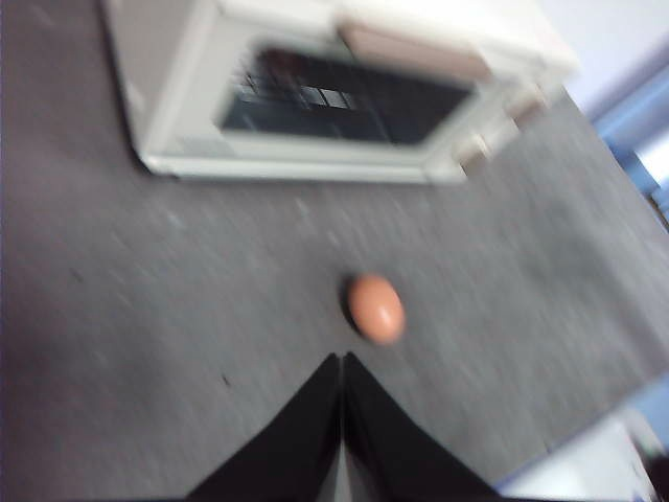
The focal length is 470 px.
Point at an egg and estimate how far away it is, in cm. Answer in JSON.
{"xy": [374, 303], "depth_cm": 39.3}
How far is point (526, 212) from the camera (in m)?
0.671
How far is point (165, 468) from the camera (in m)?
0.286
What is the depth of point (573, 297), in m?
0.621
